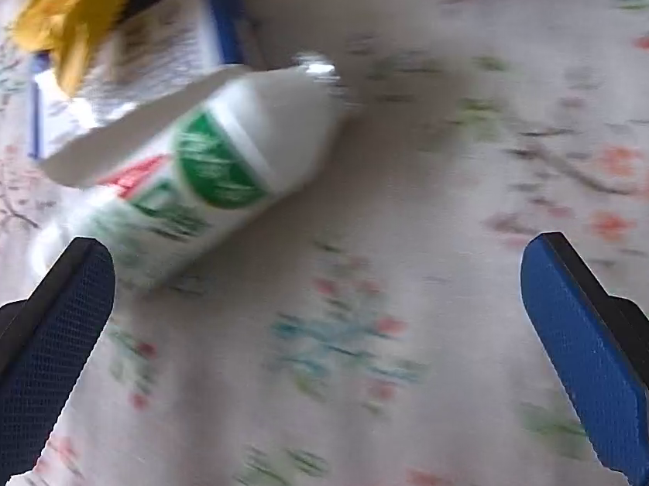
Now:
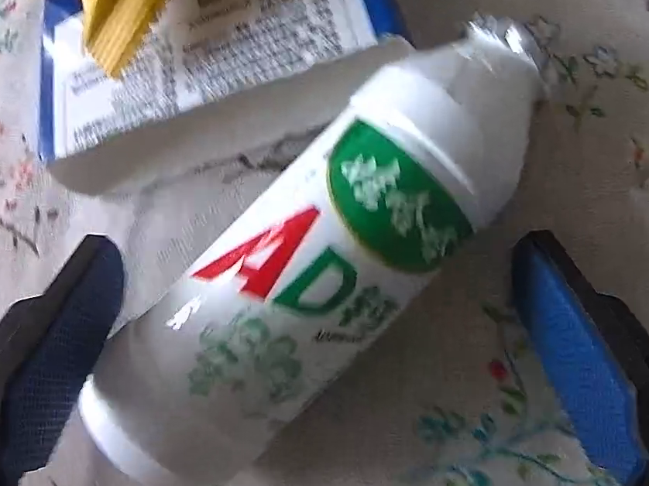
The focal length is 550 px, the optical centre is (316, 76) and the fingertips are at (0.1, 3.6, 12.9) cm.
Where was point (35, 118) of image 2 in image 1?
[31, 138]
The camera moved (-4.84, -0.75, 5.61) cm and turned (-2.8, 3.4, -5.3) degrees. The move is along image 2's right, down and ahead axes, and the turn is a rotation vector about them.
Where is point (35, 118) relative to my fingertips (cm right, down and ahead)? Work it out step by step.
Match in image 1: (31, 138)
Lens distortion: too large to triangulate
Depth ~ 15.4 cm
Right of the camera ~ -8.7 cm
Down from the camera ~ 1.3 cm
From the fingertips = (right, down, depth) - fingertips = (-8.7, 1.3, 15.4) - (0.1, 3.6, 12.9) = (-8.8, -2.3, 2.5) cm
Between the fingers? no
